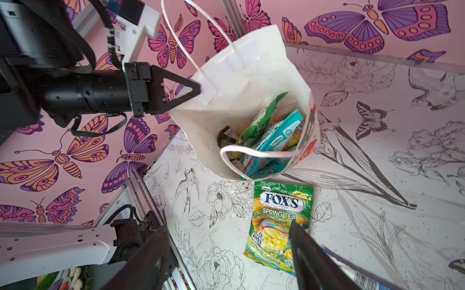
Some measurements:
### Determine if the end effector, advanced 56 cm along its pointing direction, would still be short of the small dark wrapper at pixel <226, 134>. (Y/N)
N

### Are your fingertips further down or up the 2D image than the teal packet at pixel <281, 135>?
down

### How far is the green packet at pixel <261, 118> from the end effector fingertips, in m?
0.248 m

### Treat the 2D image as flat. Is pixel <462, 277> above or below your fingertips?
below

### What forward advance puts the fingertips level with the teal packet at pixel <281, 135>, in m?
0.175 m

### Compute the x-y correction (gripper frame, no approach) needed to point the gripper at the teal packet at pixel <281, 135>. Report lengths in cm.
right: 8.9 cm; down: 2.3 cm

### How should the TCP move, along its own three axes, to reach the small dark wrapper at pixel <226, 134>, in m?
right: 0.001 m; down: 0.082 m; forward: 0.311 m

